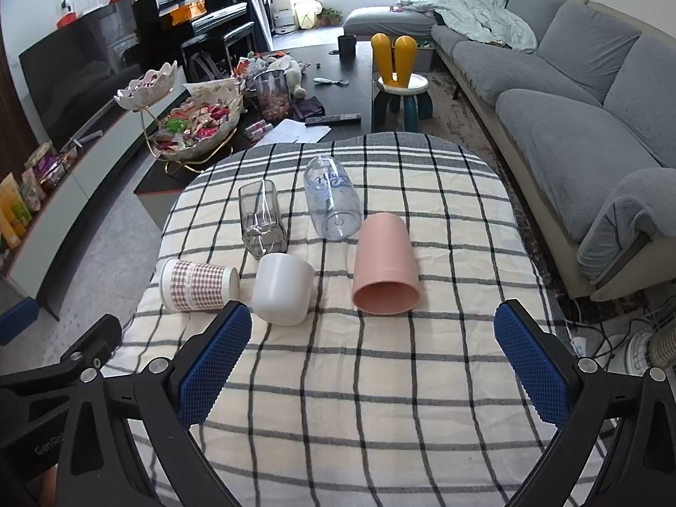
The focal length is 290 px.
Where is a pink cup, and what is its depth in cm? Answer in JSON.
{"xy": [385, 279], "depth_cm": 28.1}
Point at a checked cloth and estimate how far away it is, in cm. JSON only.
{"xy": [343, 410], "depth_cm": 25.5}
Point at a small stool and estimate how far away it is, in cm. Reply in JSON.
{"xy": [414, 94], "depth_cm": 135.5}
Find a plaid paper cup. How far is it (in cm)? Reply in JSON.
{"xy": [190, 286], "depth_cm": 29.2}
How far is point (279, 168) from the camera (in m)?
0.520
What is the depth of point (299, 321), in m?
0.305
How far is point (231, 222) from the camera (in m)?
0.434
